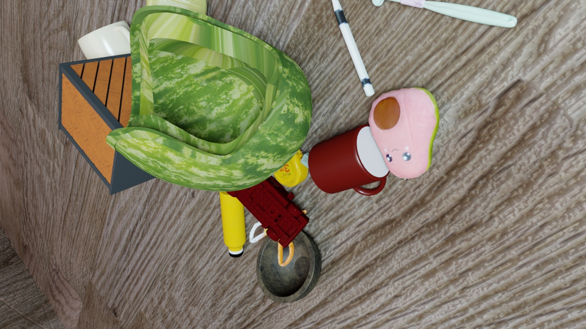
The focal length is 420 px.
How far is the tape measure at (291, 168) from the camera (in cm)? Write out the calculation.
Edge pixels: (276, 180), (303, 154)
True span: about 5.7 cm
Apparent span = sqrt((303 - 276)^2 + (180 - 154)^2) = 37 px
Distance from the camera = focal length * true span / apparent span = 420 * 5.7 / 37 = 64.7 cm
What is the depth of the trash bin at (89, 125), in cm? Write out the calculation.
Edge pixels: (88, 59), (113, 194)
True span: about 23.4 cm
Apparent span = sqrt((113 - 88)^2 + (194 - 59)^2) = 137 px
Distance from the camera = focal length * true span / apparent span = 420 * 23.4 / 137 = 71.7 cm
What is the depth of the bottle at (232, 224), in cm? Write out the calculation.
Edge pixels: (228, 193), (234, 257)
True span: about 12.1 cm
Apparent span = sqrt((234 - 228)^2 + (257 - 193)^2) = 64 px
Distance from the camera = focal length * true span / apparent span = 420 * 12.1 / 64 = 79.4 cm
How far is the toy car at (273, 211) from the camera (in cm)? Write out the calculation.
Edge pixels: (232, 191), (285, 247)
True span: about 12.5 cm
Apparent span = sqrt((285 - 232)^2 + (247 - 191)^2) = 77 px
Distance from the camera = focal length * true span / apparent span = 420 * 12.5 / 77 = 68.2 cm
